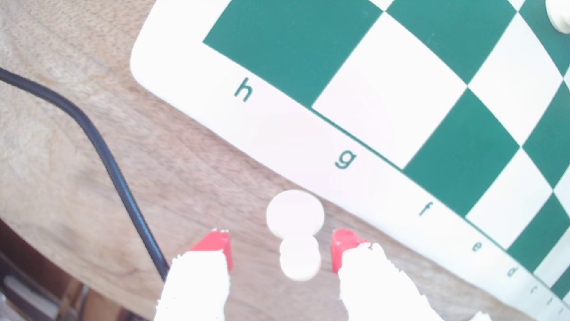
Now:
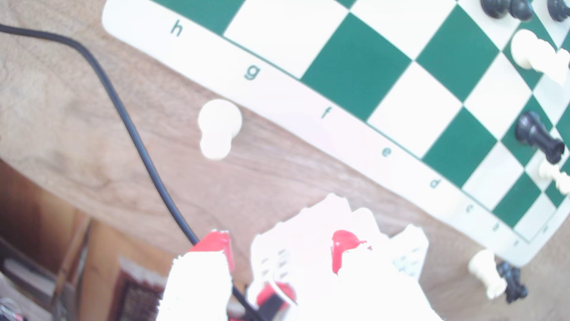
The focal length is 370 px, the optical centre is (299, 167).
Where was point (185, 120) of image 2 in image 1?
[246, 213]
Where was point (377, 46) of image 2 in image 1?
[491, 131]
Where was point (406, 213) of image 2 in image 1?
[478, 302]
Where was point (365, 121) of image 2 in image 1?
[464, 216]
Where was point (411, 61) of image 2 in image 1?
[519, 147]
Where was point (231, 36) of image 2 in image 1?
[320, 109]
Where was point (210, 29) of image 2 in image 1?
[294, 97]
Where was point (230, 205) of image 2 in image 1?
[293, 306]
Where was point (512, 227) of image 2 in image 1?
[561, 299]
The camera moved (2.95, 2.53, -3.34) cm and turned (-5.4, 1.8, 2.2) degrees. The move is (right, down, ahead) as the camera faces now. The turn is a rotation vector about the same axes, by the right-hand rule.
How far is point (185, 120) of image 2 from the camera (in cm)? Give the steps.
In image 1: (246, 213)
Lens distortion: too large to triangulate
Estimated depth ≈ 15.5 cm
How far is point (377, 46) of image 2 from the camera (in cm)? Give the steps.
In image 1: (491, 131)
Lens distortion: too large to triangulate
Estimated depth ≈ 14.4 cm
